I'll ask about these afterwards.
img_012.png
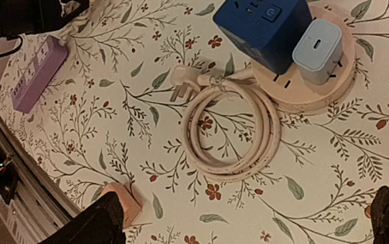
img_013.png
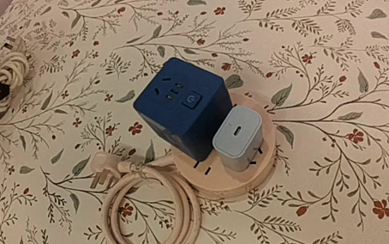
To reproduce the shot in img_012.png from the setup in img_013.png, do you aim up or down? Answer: Down.
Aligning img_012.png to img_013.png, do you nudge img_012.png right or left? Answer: Left.
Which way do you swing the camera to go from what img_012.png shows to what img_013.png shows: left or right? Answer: Right.
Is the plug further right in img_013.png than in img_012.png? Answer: No.
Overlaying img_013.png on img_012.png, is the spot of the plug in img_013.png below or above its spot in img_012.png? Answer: Below.
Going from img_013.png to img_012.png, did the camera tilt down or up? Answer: Down.
